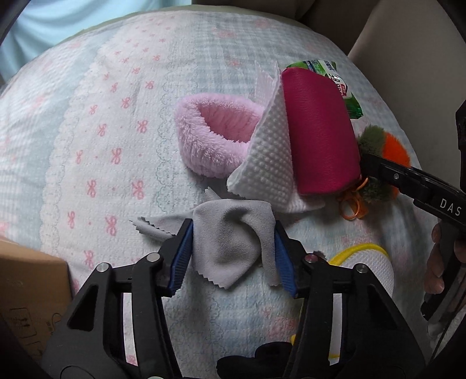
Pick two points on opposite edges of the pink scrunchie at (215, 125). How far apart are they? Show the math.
Physical size: about 5.7 cm
Edge pixels: (194, 171), (225, 94)
Size in the image = sqrt((225 - 194)^2 + (171 - 94)^2) = 83 px
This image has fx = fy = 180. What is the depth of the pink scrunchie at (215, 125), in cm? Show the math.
Distance from the camera = focal length * physical size / size in the image = 180 * 5.7 / 83 = 12.4 cm
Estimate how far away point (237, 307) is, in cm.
10.4
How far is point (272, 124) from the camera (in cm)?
9.2
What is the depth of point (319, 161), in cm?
11.1
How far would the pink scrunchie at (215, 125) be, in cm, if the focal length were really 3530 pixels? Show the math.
Distance from the camera = focal length * physical size / size in the image = 3530 * 5.7 / 83 = 242.4 cm
